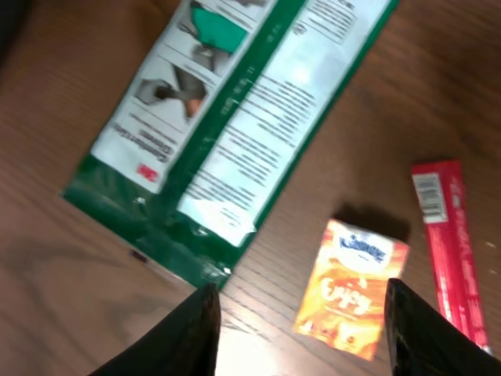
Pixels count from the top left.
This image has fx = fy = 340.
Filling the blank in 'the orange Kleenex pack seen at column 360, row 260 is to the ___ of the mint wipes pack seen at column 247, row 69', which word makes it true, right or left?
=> Right
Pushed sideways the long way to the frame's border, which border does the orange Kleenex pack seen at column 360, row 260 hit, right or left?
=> Left
